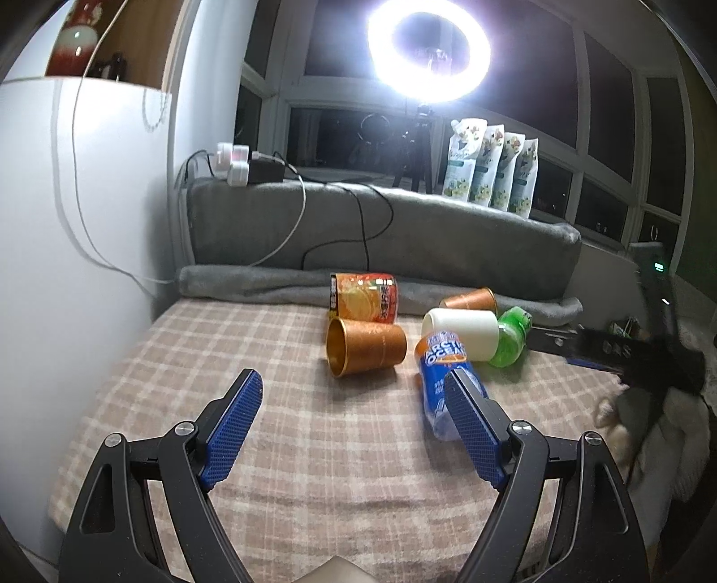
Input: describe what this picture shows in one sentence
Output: A two-jawed gripper with blue pads faces a group of cups and bottles lying on a checked cloth, with a grey padded backrest, a bright ring light and dark windows behind.
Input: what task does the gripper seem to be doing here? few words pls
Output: Picking up or sorting cups and bottles
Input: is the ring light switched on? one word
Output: Yes
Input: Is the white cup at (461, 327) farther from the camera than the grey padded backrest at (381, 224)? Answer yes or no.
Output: No
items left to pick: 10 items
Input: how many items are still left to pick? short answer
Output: 10 items
